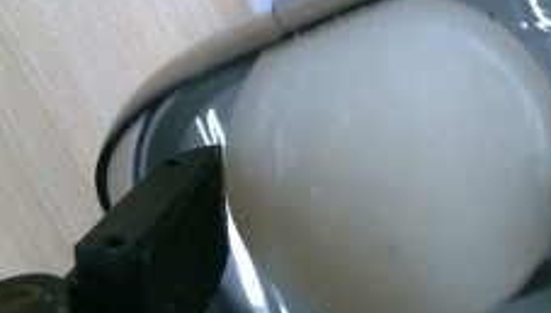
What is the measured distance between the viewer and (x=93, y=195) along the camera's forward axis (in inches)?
6.99

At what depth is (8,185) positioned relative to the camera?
181mm

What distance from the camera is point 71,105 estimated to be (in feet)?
0.56

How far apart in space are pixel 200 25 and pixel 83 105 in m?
0.04

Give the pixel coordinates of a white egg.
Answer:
[396,158]

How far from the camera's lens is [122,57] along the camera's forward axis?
0.17 meters

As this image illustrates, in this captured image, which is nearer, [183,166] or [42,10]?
[183,166]

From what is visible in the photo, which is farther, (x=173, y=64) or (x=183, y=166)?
(x=173, y=64)

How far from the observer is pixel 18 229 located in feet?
0.60

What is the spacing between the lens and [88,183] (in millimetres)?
176

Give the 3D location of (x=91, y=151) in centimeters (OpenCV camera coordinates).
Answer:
(-5.6, -0.2, 17.4)

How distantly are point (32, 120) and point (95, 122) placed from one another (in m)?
0.02

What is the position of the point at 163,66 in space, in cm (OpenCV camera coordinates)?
(-3.2, -2.7, 16.3)

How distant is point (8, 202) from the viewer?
182 mm

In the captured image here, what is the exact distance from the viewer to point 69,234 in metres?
0.18

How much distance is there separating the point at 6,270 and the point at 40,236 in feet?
0.06
